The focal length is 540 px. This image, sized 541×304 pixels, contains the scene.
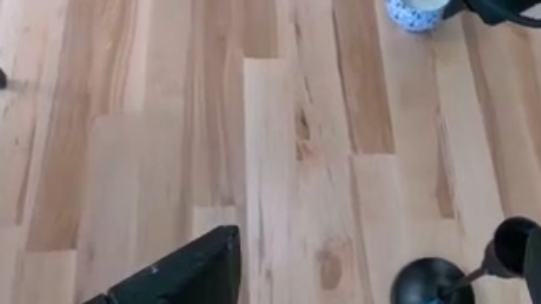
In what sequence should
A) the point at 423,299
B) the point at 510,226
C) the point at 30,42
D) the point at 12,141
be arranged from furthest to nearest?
the point at 30,42, the point at 12,141, the point at 423,299, the point at 510,226

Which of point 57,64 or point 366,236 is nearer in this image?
point 366,236

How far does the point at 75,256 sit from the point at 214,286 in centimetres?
38.4

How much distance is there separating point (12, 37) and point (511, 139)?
47.4 centimetres

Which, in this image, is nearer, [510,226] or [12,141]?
[510,226]

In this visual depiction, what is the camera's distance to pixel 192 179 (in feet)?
1.544

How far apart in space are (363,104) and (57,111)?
27.2 cm

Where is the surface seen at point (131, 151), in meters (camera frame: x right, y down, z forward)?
(-0.117, 0.000, 0.482)

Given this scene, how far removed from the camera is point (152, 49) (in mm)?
528

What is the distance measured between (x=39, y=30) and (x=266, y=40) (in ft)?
0.690

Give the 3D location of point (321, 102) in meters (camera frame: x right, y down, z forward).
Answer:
(0.049, -0.046, 0.505)

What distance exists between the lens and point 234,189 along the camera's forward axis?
0.467 m

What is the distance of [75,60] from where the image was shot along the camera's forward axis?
0.521 m

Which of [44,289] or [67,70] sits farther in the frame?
[67,70]

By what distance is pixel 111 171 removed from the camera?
47.3 cm

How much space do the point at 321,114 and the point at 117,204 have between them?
19.2 cm

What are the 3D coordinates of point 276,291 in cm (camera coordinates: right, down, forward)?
(0.6, 11.1, 43.0)

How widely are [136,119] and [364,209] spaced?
21.6 centimetres

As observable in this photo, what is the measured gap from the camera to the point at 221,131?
1.611 ft

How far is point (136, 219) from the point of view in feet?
1.493

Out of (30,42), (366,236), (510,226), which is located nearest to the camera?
(510,226)

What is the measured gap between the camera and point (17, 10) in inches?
21.45

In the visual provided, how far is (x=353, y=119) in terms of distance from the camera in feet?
1.629
